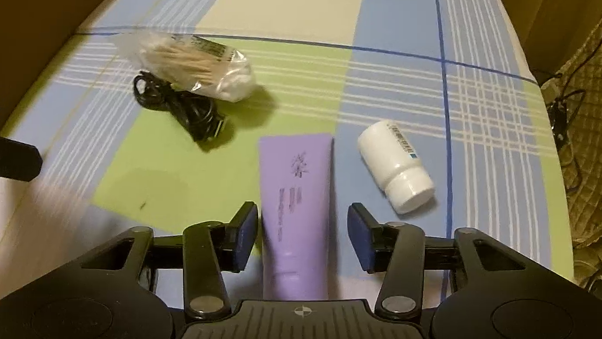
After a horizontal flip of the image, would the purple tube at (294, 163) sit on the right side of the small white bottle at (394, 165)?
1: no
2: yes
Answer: 2: yes
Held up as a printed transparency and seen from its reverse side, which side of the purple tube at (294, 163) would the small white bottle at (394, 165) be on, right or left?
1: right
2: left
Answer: 2: left
